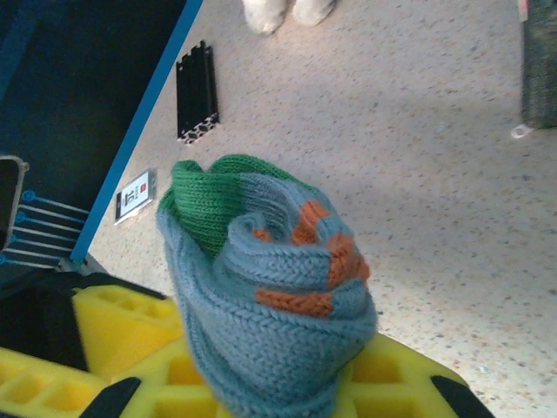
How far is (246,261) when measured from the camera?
6.6 cm

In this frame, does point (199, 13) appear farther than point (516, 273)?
Yes

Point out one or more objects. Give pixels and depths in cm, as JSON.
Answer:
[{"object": "grey-blue sock", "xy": [270, 296], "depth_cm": 6.1}]

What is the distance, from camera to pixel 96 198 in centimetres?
62.2

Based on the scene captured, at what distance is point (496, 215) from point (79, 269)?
0.607 m

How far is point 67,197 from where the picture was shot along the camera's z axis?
1.927ft

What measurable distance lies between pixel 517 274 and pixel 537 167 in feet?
0.238

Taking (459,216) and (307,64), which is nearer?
(459,216)

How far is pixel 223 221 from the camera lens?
0.289 feet

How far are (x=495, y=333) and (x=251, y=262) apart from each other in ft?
0.694

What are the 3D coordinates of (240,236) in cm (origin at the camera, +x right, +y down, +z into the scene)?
(-0.8, 0.5, 7.2)

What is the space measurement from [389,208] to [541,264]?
105mm

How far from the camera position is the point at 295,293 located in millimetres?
62

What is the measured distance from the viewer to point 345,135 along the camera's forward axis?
1.049 ft

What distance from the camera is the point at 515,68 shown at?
249 mm

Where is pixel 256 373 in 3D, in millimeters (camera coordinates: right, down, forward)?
(-4, 27, 56)

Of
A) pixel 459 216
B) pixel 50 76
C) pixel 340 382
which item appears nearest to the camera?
pixel 340 382

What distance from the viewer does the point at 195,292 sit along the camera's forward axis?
0.210 feet
